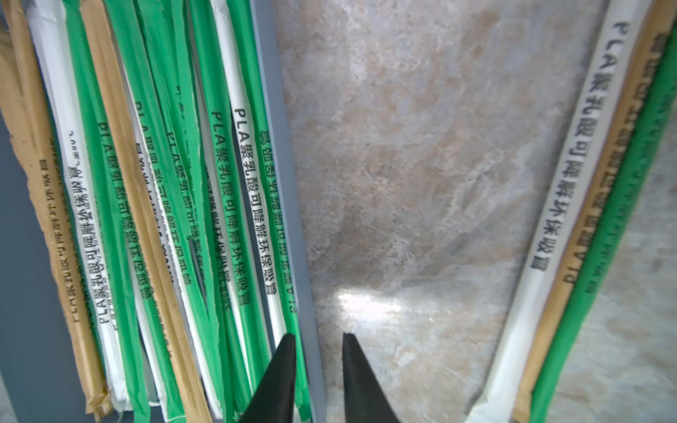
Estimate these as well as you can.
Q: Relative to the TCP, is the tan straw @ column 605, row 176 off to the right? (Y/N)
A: Y
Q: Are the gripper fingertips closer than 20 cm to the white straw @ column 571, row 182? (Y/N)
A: Y
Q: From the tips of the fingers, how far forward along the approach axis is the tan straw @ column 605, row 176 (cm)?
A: 2.8 cm
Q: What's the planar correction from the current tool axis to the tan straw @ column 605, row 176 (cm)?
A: right 10.8 cm, up 5.8 cm
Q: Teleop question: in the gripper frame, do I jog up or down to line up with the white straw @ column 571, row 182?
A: up
